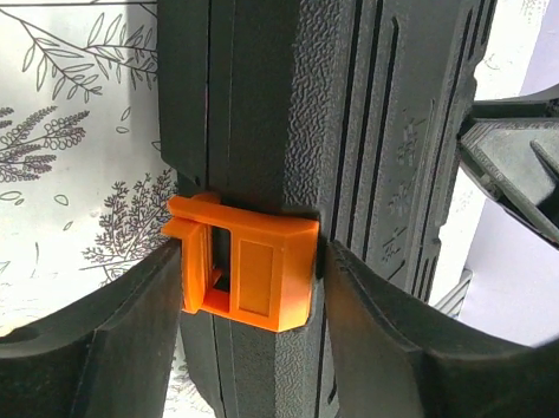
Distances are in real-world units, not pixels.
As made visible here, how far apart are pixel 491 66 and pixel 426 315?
42.8 cm

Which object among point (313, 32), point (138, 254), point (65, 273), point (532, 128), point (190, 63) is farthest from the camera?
point (532, 128)

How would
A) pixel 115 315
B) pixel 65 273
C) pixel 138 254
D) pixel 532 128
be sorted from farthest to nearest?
pixel 532 128 → pixel 138 254 → pixel 65 273 → pixel 115 315

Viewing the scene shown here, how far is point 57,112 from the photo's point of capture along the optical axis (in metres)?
0.131

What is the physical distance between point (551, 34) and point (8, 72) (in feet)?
2.121

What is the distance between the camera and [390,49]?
0.443 ft

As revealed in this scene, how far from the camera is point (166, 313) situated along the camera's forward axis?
0.382ft

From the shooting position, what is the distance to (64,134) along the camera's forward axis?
13.5 centimetres

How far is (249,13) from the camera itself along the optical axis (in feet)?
0.367

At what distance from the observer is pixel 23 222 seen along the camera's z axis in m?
0.135

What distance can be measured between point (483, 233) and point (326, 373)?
1.908 ft

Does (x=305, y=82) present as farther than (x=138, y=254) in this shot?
No

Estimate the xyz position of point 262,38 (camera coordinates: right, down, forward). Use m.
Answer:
(-0.004, -0.043, 0.113)

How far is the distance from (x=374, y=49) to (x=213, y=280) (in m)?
0.087

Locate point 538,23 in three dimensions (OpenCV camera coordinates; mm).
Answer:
(301, -216, 532)

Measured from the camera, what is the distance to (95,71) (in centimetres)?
13.6

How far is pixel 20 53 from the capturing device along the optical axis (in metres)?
0.118

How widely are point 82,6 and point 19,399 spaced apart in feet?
0.370

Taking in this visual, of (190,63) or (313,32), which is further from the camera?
(190,63)

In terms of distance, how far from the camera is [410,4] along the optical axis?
0.136 metres

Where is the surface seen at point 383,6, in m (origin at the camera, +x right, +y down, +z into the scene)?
(0.028, -0.055, 0.124)

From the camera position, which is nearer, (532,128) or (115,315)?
(115,315)

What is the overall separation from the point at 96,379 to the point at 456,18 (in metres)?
0.166
